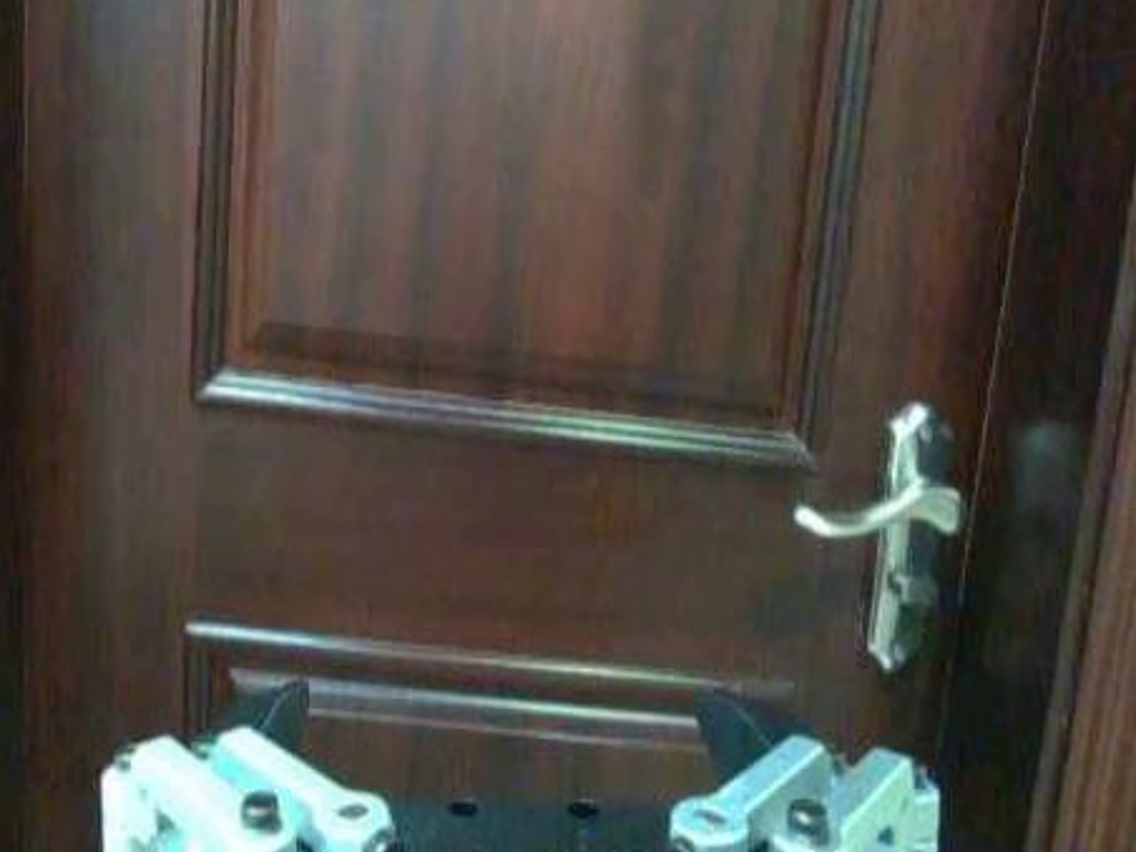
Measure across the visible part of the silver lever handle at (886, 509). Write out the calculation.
Actual size ≈ 11.4 cm
Edges: (795, 514), (963, 506)
Size in pixels = √((963 − 795)² + (514 − 506)²) = 168 px
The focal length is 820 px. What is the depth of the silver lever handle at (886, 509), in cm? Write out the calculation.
Distance from the camera = focal length × actual size ÷ size in pixels = 820 × 11.4 ÷ 168 = 55.6 cm
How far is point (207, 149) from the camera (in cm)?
54.8
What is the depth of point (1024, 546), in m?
0.53
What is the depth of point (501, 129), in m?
0.55
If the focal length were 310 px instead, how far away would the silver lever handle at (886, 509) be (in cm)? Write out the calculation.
Distance from the camera = focal length × actual size ÷ size in pixels = 310 × 11.4 ÷ 168 = 21.0 cm
